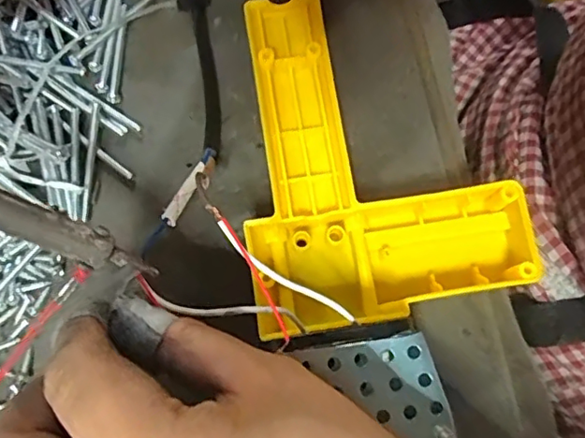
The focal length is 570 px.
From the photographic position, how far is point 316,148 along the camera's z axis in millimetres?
248

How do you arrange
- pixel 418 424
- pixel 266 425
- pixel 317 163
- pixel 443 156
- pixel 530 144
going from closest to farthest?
pixel 266 425 < pixel 418 424 < pixel 317 163 < pixel 443 156 < pixel 530 144

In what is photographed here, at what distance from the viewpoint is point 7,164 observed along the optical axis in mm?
262

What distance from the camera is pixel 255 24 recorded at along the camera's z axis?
0.26 meters

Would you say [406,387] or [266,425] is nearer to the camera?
[266,425]

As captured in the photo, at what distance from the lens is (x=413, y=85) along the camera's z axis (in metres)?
0.28

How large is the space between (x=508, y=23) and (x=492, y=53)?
0.084 ft

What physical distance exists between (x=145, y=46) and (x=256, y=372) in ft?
0.66

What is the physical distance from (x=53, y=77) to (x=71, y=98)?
0.01 meters

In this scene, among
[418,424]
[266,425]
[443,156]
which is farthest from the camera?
[443,156]

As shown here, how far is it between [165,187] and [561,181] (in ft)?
0.66

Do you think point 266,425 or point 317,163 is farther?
point 317,163

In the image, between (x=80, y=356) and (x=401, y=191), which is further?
(x=401, y=191)

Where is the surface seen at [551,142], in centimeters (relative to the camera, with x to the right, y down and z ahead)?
(14.2, -4.2, 30.7)

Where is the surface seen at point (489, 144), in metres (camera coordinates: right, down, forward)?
(0.122, -0.046, 0.349)

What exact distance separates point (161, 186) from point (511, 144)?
0.680 feet

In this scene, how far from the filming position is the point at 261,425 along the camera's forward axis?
0.438ft

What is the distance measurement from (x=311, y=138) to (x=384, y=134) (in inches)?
1.75

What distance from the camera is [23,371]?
0.24 m

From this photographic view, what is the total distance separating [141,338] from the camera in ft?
0.54

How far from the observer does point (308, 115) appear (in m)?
0.25

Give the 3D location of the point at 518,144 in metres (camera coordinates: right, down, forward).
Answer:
(0.135, -0.044, 0.336)

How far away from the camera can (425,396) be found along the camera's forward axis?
0.21 meters
